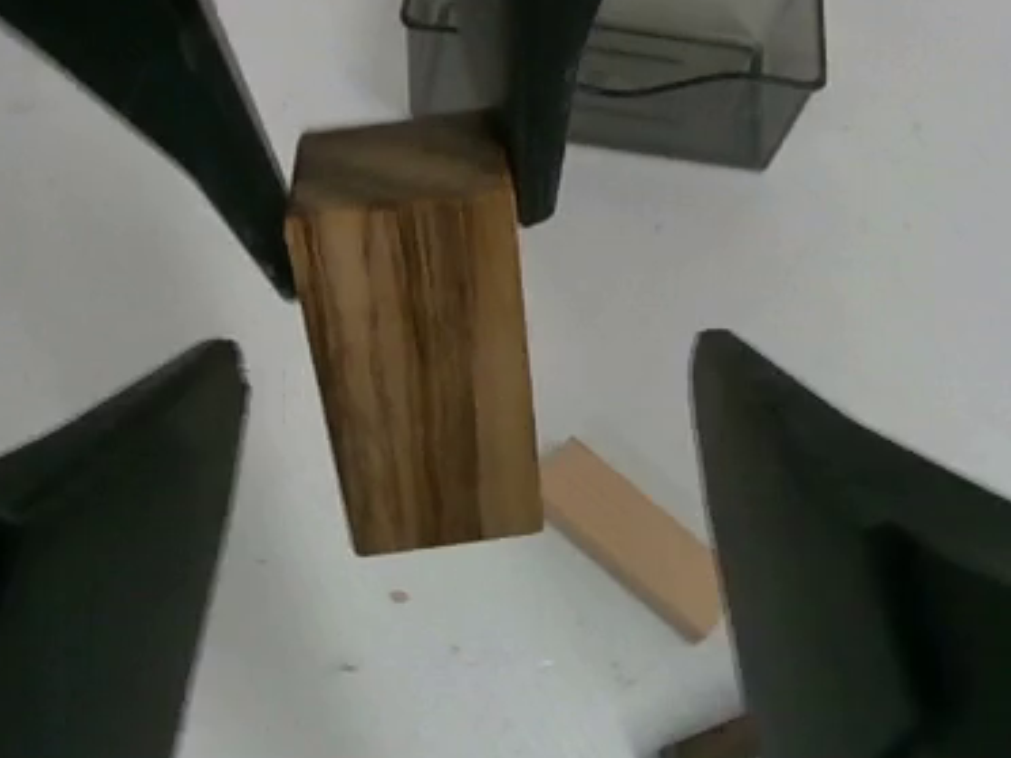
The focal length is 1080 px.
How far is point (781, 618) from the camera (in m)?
0.103
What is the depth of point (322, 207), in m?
0.143
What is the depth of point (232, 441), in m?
0.141
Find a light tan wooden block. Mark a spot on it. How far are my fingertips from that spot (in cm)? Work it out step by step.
Where the fingertips would meet: pixel (467, 359), depth ~ 14.9 cm
Light tan wooden block: pixel (593, 503), depth ~ 35.9 cm
Ahead = object depth - fingertip depth = 35.9 - 14.9 = 21.0 cm
Right of the fingertips ~ 3.5 cm
Down from the fingertips ~ 7.6 cm
Distance = sqrt(ahead**2 + right**2 + down**2) = sqrt(21.0**2 + 3.5**2 + 7.6**2) = 22.6 cm
